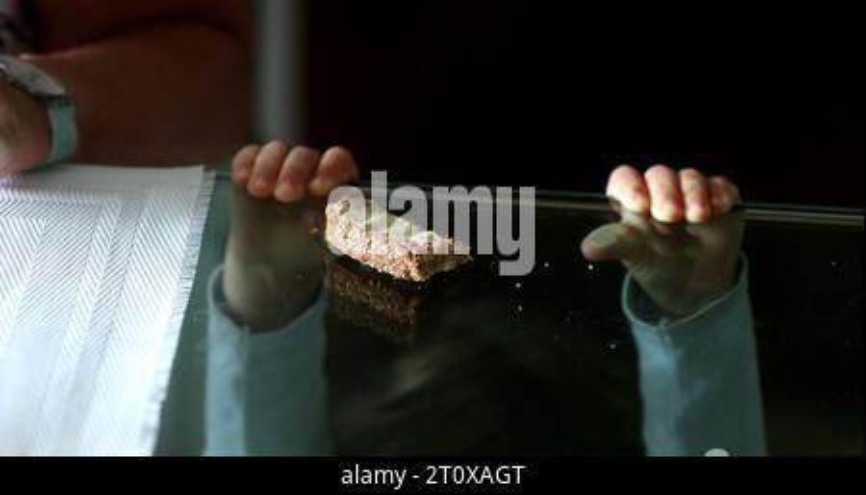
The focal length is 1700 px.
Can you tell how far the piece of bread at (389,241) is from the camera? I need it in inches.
~30.4 in
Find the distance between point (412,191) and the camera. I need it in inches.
~32.4 in
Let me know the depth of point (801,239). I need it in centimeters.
~80.5 cm
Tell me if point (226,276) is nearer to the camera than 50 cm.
no
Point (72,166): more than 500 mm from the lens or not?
yes
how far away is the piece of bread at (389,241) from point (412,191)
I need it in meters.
~0.059 m
